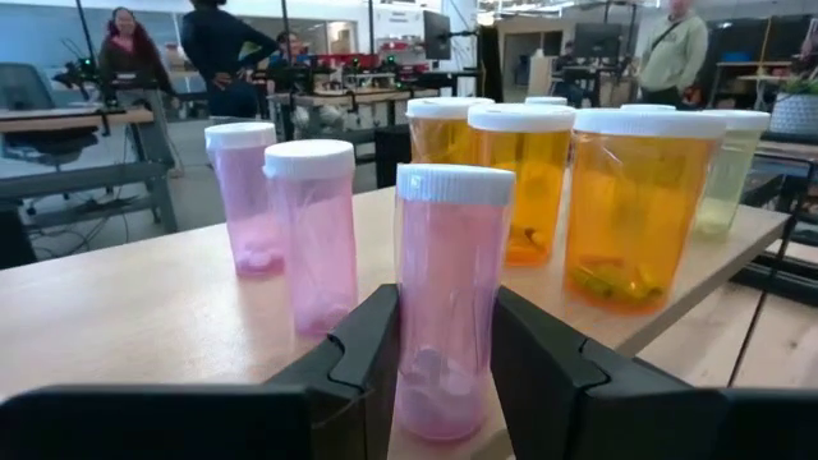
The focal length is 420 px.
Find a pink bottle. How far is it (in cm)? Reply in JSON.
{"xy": [445, 307], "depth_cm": 9.2}
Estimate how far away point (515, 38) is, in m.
4.376
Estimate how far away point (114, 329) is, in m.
0.146
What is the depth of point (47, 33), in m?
3.151
